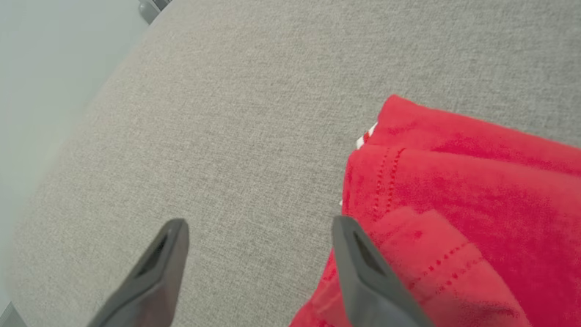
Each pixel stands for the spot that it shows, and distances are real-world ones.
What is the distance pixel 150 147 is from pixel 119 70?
214mm

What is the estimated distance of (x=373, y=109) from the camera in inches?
8.49

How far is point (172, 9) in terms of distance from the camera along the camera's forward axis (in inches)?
19.18

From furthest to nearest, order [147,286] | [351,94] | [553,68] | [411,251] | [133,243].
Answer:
[133,243], [351,94], [553,68], [411,251], [147,286]

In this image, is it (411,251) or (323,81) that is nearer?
(411,251)

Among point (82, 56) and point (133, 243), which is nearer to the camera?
point (133, 243)

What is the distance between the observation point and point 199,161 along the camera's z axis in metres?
0.263

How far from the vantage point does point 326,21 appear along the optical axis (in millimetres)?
284

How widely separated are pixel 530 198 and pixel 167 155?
23.9 centimetres

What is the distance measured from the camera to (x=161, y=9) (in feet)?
3.409

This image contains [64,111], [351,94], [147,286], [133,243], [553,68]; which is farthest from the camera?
[64,111]

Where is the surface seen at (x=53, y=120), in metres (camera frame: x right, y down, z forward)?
(-0.566, -0.106, 0.816)

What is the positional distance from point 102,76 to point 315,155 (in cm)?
86.7

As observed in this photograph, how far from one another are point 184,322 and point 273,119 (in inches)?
5.58

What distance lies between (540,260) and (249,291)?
129 mm

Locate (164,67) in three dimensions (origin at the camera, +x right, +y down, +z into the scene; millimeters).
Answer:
(-134, -102, 382)

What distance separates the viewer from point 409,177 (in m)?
0.148

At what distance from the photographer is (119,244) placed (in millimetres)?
261

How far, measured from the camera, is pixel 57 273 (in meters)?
0.291

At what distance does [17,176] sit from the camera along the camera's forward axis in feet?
2.509

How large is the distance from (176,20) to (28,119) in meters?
0.566

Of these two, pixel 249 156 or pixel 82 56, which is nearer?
pixel 249 156

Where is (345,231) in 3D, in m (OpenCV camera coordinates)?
(0.015, 0.018, 0.099)
